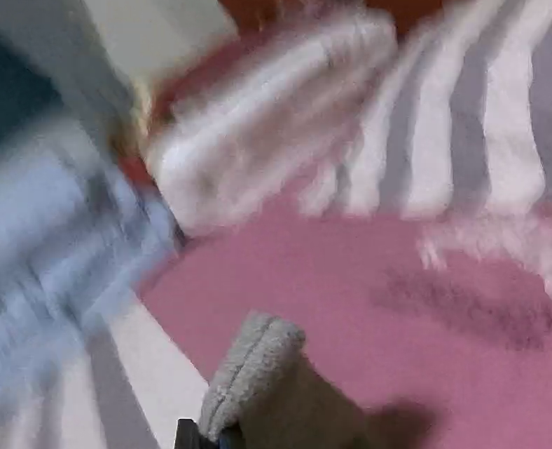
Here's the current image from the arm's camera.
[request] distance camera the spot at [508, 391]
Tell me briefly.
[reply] The depth of the spot at [508, 391] is 22.3 centimetres.
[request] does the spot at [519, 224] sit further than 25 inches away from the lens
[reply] no
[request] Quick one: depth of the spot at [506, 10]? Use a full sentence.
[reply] The range from the camera to the spot at [506, 10] is 40.9 centimetres.
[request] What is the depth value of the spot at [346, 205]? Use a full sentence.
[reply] The camera sees the spot at [346, 205] at a depth of 54.1 centimetres.
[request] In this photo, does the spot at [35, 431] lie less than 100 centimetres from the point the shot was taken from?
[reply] yes
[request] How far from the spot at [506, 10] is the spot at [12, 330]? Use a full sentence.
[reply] In the real scene, the spot at [12, 330] and the spot at [506, 10] are separated by 81.6 centimetres, point to point.
